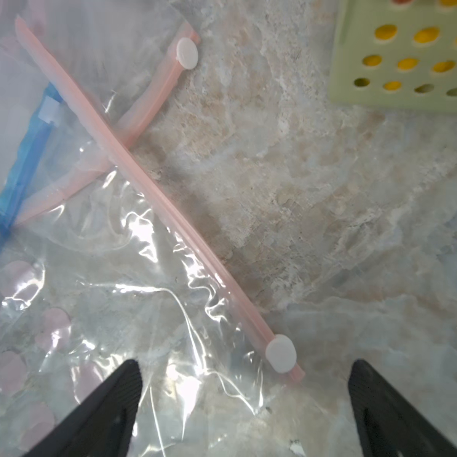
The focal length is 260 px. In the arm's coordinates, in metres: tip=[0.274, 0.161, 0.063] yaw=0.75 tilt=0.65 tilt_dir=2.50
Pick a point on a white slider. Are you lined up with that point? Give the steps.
White slider: pixel (281, 353)
Going straight down, the gripper lands at: (261, 340)
Gap right in the picture ≈ 0.012 m
Gap up in the picture ≈ -0.005 m
Picture right, in the arm's axes = (cos(yaw), sin(yaw)) = (cos(0.75), sin(0.75)) = (0.732, 0.682)
Picture up, in the arm's axes = (-sin(yaw), cos(yaw)) = (-0.682, 0.732)
Move = gap right × picture right + gap up × picture up = 0.012 × (0.732, 0.682) + (-0.005) × (-0.682, 0.732) = (0.012, 0.005) m
Target = tip + move = (0.274, 0.161) + (0.012, 0.005) = (0.286, 0.166) m
Length of the move = √(0.012² + 0.005²) = 0.013 m
Lined up (within 0.02 m)? 0.013 < 0.02, so yes
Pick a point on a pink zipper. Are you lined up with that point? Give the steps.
Pink zipper: pixel (174, 225)
Going straight down, the gripper lands at: (261, 340)
Gap right in the picture ≈ -0.047 m
Gap up in the picture ≈ 0.059 m
Picture right, in the arm's axes = (cos(yaw), sin(yaw)) = (cos(0.75), sin(0.75)) = (0.732, 0.682)
Picture up, in the arm's axes = (-sin(yaw), cos(yaw)) = (-0.682, 0.732)
Move = gap right × picture right + gap up × picture up = -0.047 × (0.732, 0.682) + 0.059 × (-0.682, 0.732) = (-0.075, 0.011) m
Target = tip + move = (0.274, 0.161) + (-0.075, 0.011) = (0.199, 0.172) m
Length of the move = √((-0.075)² + 0.011²) = 0.076 m
Lined up (within 0.02 m)? 0.076 ≥ 0.02, so no
